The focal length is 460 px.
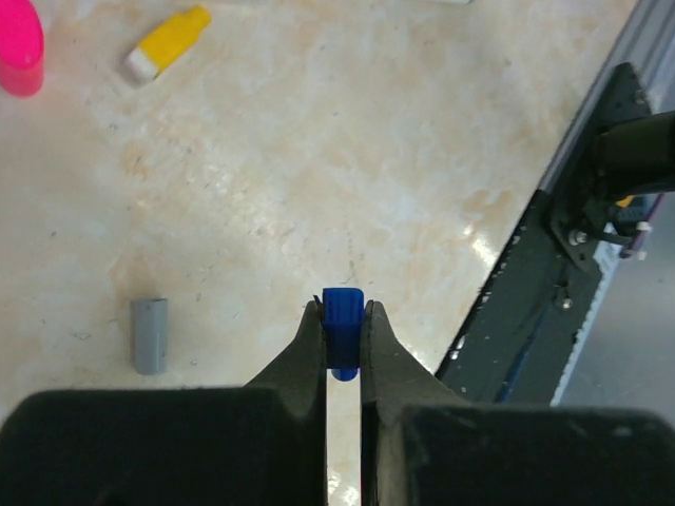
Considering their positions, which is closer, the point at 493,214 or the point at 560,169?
the point at 493,214

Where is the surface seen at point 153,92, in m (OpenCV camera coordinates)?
(-0.077, -0.067, 0.191)

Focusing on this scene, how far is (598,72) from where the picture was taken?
394mm

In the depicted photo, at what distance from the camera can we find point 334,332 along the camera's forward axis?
0.127 m

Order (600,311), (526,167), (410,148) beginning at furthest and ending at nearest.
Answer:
(600,311) → (526,167) → (410,148)

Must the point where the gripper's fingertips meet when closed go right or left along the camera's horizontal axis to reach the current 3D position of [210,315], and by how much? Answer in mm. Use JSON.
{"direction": "left", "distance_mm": 61}

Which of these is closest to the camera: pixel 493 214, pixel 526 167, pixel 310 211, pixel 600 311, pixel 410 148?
pixel 310 211

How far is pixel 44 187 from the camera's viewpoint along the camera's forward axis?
0.562 feet

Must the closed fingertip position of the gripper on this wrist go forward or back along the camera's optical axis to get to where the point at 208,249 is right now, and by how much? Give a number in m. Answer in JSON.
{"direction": "forward", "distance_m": 0.057}

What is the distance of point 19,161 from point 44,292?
0.049 meters

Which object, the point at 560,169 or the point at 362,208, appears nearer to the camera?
the point at 362,208

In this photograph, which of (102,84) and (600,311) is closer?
(102,84)

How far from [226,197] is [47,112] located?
0.244 ft

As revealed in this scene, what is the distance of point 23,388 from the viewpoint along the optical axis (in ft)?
0.555

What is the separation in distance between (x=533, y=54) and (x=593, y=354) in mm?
256

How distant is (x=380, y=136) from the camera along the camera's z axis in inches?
10.20

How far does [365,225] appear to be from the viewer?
0.836 ft

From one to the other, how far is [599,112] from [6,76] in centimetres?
41.4

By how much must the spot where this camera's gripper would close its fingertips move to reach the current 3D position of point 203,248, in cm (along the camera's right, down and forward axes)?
(-6.4, -2.1, 5.6)

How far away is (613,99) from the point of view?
39.5 centimetres

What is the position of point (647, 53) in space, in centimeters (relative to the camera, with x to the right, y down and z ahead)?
(30.8, -19.9, 44.1)

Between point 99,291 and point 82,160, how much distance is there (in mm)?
51

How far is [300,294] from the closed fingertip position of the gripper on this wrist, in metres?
0.087

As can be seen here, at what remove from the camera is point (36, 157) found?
17.0 centimetres

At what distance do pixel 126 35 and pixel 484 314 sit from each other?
0.856 ft

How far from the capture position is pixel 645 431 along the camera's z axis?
0.032 m

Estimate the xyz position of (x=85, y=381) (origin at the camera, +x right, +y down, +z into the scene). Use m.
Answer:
(-0.099, 0.050, 0.180)
